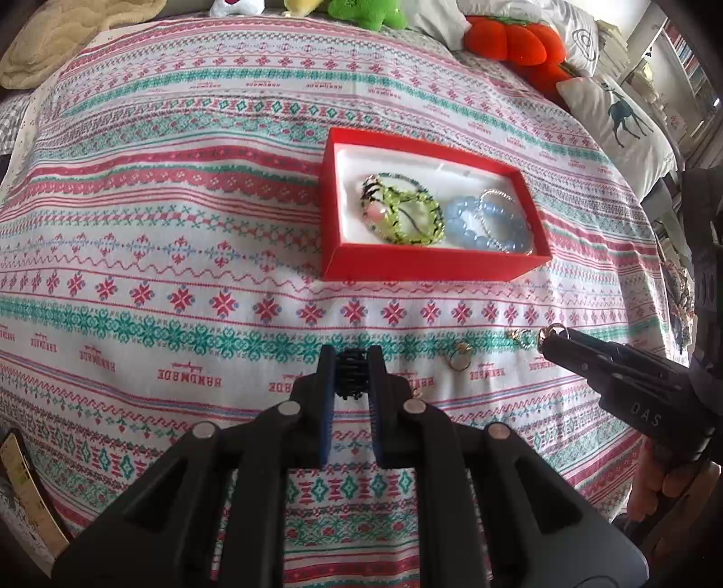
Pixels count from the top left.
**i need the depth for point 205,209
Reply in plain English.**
174 millimetres, roughly.

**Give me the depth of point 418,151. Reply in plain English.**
Its depth is about 192 millimetres.

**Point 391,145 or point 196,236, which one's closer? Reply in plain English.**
Going with point 196,236.

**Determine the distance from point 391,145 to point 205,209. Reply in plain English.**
About 142 millimetres apart.

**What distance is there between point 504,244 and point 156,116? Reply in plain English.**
It comes to 331 millimetres.

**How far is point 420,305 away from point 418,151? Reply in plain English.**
Roughly 116 millimetres in a straight line.

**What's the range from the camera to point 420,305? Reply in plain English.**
Depth: 193 millimetres.

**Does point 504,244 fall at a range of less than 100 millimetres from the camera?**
Nope

